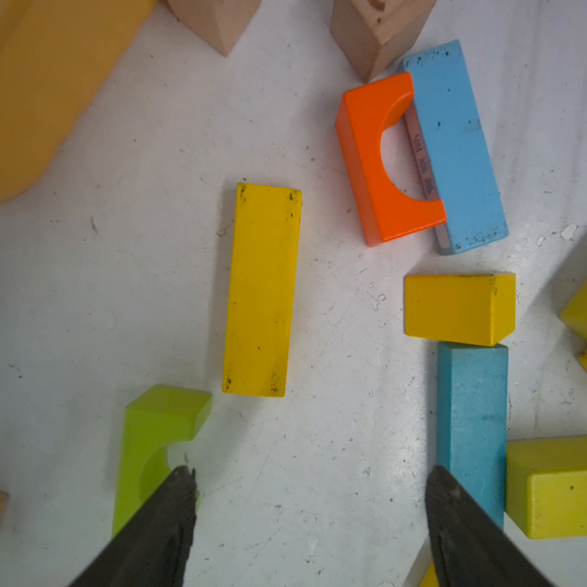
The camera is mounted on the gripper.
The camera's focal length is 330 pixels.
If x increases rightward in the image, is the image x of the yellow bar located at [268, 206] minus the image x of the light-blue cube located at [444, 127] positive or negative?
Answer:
negative
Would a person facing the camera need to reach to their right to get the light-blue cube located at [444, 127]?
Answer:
no
